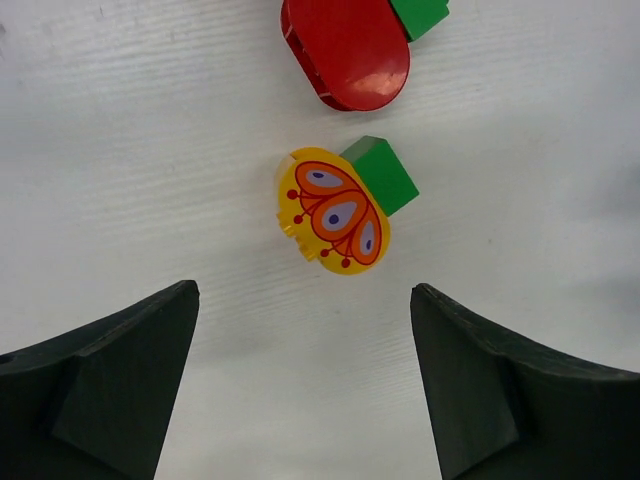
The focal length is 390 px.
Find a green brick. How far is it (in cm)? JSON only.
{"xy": [372, 155], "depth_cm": 17.3}
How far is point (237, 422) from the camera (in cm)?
24.3
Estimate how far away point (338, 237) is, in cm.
18.2
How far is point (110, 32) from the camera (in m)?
0.168
